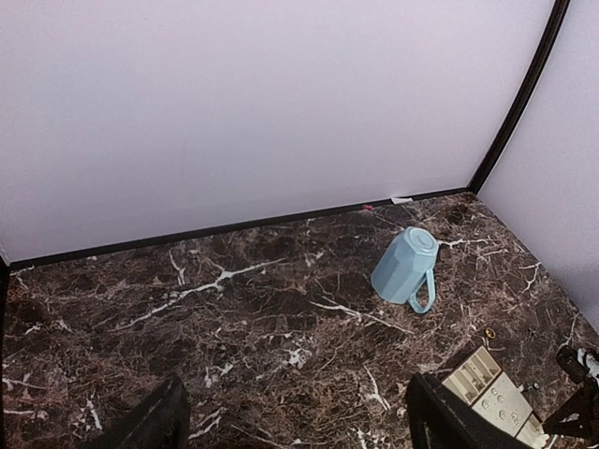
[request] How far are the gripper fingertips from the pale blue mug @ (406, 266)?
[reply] approx 15.3 in
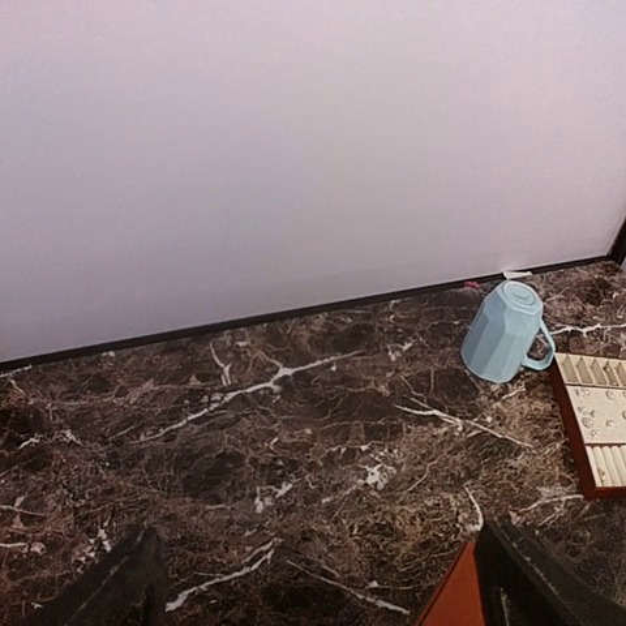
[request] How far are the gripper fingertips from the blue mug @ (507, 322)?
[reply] approx 17.3 in
